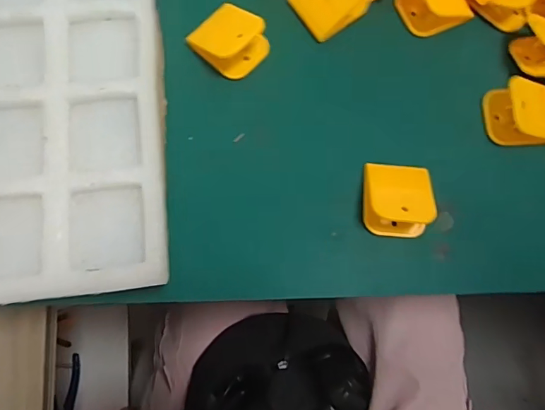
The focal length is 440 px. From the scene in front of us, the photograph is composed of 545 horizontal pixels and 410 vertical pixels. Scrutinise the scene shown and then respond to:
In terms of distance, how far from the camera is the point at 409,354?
18.21 inches

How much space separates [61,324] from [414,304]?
52.4 centimetres

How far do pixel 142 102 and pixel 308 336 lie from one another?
0.275 metres

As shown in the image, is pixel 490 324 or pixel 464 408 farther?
pixel 490 324

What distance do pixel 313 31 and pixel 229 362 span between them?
343 millimetres

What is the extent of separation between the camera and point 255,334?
48.5cm

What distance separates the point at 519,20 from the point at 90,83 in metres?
0.356

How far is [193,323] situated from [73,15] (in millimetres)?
353

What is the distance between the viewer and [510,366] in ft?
3.570

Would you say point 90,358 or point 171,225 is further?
point 90,358

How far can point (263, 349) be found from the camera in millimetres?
463

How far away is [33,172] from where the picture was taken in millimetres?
314

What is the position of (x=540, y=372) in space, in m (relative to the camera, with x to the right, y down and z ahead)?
(0.630, 0.392, 1.044)

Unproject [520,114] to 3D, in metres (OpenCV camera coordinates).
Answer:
(0.190, -0.069, 0.339)

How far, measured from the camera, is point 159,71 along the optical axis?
0.353 metres

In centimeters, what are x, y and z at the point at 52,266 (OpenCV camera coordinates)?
(-15.0, 4.2, 30.3)

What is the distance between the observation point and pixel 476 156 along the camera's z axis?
361 mm

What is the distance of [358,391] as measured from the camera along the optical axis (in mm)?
442

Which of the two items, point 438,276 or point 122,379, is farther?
point 122,379

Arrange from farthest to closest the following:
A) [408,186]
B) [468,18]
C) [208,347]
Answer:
[208,347], [468,18], [408,186]

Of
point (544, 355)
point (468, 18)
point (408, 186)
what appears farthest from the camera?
point (544, 355)

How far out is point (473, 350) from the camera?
113.8 centimetres

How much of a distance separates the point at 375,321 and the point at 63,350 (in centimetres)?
47.3
